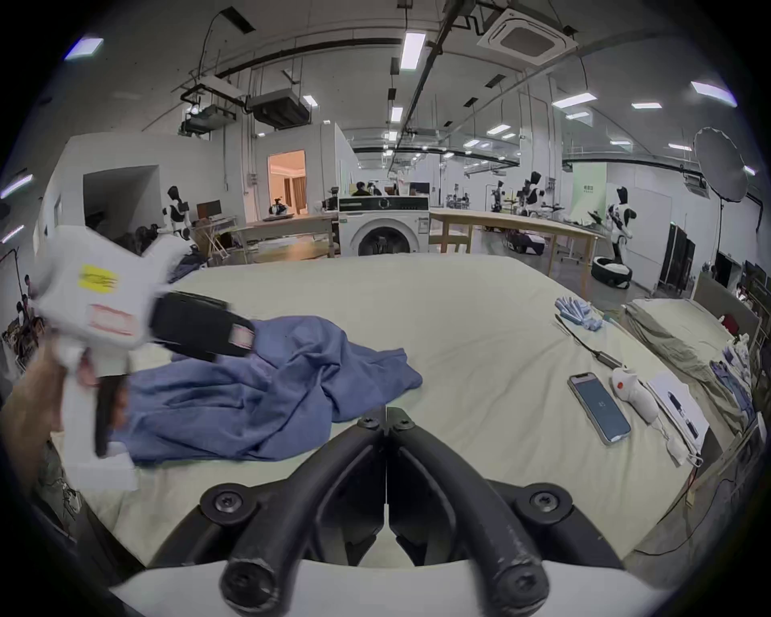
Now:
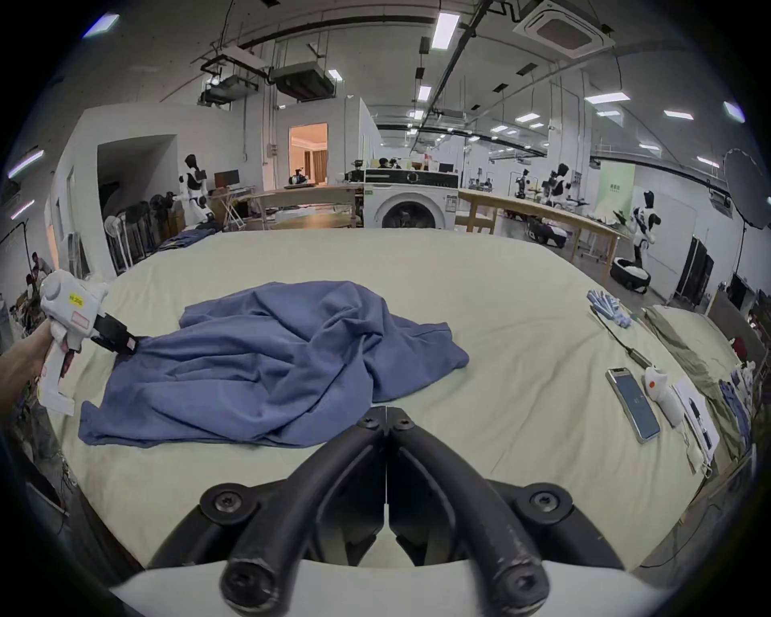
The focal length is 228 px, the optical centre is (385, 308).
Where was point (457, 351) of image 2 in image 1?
[411, 373]
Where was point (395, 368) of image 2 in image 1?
[352, 393]
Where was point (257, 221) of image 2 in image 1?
[240, 251]
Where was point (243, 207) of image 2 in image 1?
[226, 237]
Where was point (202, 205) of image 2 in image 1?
[186, 237]
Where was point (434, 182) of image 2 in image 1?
[405, 206]
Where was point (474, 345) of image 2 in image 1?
[431, 366]
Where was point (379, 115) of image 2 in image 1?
[355, 138]
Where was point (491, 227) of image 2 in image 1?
[467, 243]
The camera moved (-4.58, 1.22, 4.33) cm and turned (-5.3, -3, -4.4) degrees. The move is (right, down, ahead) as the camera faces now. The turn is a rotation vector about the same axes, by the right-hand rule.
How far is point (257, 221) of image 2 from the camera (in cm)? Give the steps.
Match in image 1: (240, 251)
Lens distortion: too large to triangulate
Depth by eye ≈ 419.3 cm
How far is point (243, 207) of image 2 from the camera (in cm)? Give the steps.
Match in image 1: (226, 237)
Lens distortion: too large to triangulate
Depth by eye ≈ 441.2 cm
